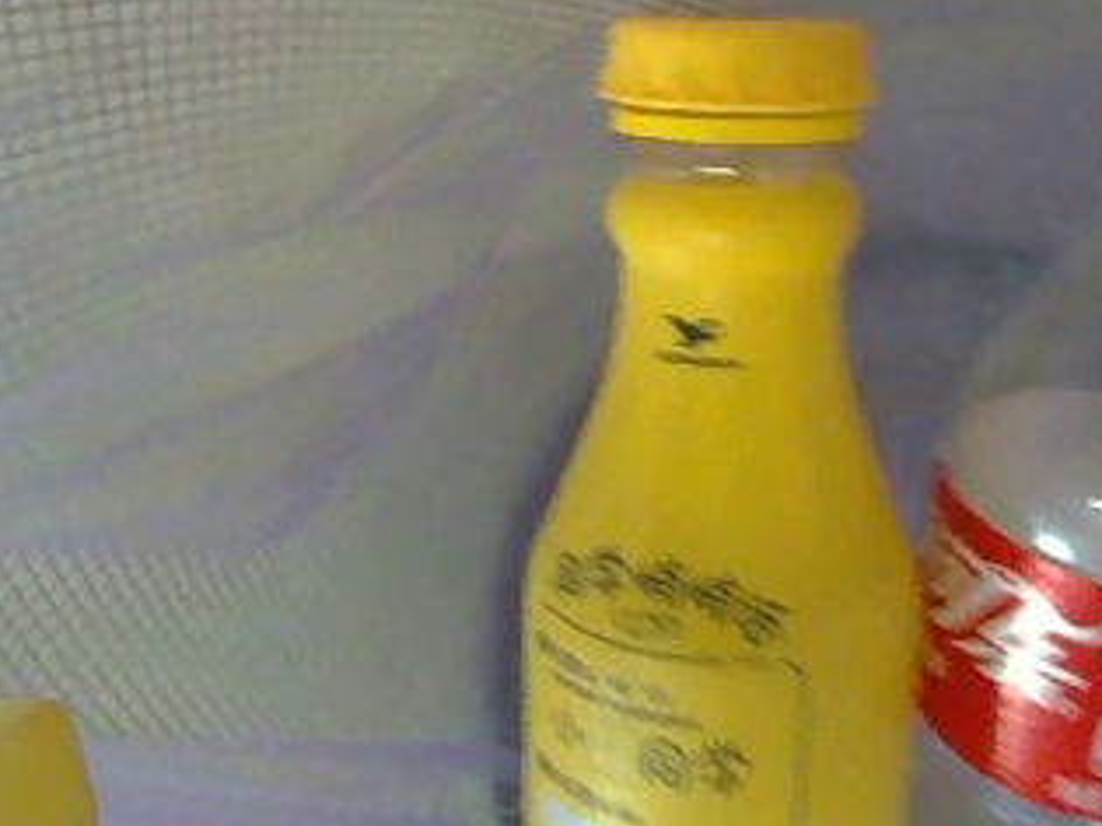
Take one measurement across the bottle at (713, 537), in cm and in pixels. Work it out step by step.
Real size ≈ 5.9 cm
Opposite edges: (540, 537), (900, 537)
Apparent size = 900 − 540 = 360 px
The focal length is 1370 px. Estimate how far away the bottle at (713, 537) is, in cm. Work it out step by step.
Distance from the camera = focal length × real size / apparent size = 1370 × 5.9 / 360 = 22.5 cm
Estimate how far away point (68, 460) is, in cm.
17.7
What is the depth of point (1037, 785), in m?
0.215
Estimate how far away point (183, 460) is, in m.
0.196
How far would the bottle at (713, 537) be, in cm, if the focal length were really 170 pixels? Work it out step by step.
Distance from the camera = focal length × real size / apparent size = 170 × 5.9 / 360 = 2.8 cm
